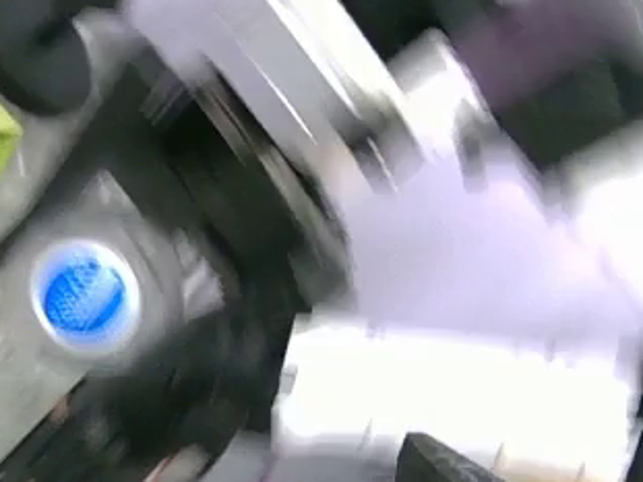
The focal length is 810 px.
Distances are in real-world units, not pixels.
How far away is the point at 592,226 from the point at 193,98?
0.568 feet

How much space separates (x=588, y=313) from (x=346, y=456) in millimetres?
256

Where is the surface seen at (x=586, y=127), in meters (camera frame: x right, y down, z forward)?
(0.090, -0.038, 0.304)

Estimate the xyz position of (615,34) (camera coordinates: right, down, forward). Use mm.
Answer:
(93, -65, 289)

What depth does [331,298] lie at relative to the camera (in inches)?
10.43

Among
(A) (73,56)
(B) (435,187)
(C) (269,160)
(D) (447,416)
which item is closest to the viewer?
(C) (269,160)

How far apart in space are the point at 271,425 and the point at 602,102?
26.2cm

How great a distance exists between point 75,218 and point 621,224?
218 millimetres

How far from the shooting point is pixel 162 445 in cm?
50.7

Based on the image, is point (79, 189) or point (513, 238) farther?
point (513, 238)

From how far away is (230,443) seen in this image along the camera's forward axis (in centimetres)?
48.3

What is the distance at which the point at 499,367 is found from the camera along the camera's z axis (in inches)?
18.42

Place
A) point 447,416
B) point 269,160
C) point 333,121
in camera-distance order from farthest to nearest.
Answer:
1. point 447,416
2. point 269,160
3. point 333,121

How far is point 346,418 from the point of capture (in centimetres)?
46.4

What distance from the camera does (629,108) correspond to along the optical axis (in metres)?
0.300

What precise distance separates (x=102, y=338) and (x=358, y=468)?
2.050ft

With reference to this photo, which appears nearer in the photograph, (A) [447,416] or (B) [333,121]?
(B) [333,121]

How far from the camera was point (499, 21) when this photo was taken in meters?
0.303

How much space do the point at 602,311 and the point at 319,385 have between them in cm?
35.4

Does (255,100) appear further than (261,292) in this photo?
No

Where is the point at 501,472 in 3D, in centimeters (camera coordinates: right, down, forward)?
(10.1, 13.1, 46.3)

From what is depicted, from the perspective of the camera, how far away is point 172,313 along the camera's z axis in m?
0.289

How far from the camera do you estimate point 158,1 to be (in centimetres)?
25.1
